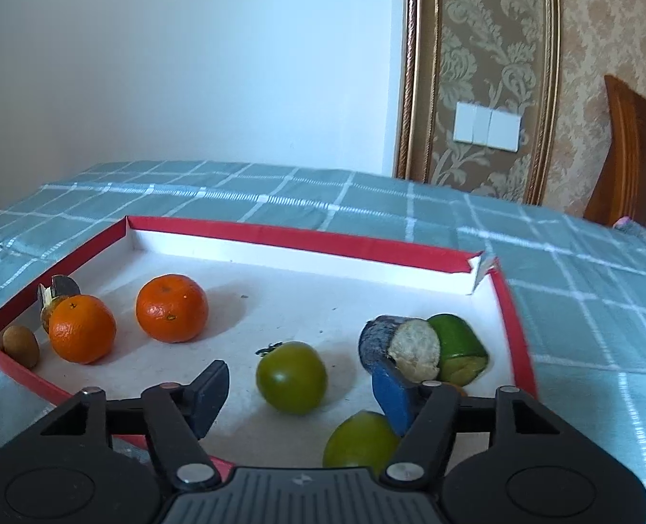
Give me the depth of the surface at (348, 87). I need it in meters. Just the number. 0.742
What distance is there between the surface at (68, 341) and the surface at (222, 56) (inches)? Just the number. 29.2
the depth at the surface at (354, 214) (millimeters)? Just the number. 404
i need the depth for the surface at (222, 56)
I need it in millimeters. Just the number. 690
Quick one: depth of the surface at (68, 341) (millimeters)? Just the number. 160
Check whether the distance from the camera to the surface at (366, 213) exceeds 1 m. no
